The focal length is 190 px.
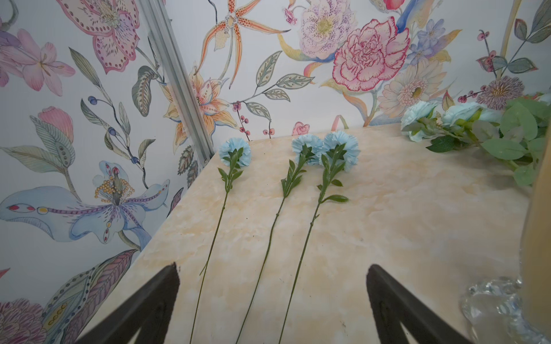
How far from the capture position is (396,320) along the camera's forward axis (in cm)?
7.9

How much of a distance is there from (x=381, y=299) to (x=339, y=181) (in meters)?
0.241

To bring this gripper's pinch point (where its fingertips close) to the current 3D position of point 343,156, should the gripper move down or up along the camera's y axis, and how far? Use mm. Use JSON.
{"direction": "up", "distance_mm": 68}

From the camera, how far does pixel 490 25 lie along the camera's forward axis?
382mm

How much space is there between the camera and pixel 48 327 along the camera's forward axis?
0.224 meters

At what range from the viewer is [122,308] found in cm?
6.8

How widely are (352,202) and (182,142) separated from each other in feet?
1.372

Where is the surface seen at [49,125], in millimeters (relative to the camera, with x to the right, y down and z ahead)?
(-281, -49, 242)

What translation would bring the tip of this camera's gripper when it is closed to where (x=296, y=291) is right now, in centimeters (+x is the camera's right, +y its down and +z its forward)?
(2.4, 6.8, 10.3)

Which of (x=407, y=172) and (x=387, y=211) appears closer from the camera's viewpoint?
(x=387, y=211)

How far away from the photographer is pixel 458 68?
1.383ft

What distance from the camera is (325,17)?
403 mm

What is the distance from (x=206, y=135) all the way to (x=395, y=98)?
1.627 feet

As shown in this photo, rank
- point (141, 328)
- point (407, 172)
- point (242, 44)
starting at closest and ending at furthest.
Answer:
point (141, 328) < point (407, 172) < point (242, 44)

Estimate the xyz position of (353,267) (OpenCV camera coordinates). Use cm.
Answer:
(8.6, 10.0, 20.6)

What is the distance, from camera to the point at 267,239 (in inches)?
10.15

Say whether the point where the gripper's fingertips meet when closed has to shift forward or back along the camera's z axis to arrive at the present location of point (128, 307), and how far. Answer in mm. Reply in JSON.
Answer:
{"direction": "back", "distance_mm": 27}

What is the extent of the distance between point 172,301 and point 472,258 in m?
0.267

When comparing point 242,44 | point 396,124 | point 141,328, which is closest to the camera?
point 141,328

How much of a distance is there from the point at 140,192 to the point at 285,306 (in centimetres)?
32.2

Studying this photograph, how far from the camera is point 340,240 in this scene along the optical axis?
0.778 feet

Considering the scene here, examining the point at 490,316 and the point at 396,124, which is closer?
the point at 490,316

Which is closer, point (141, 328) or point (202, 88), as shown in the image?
point (141, 328)

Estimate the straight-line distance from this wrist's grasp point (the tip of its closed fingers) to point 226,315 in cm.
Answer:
13.7

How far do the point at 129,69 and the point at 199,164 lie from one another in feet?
0.858

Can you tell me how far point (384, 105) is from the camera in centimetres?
47.1

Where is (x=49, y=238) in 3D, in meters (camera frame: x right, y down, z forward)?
(-0.272, 0.081, 0.234)
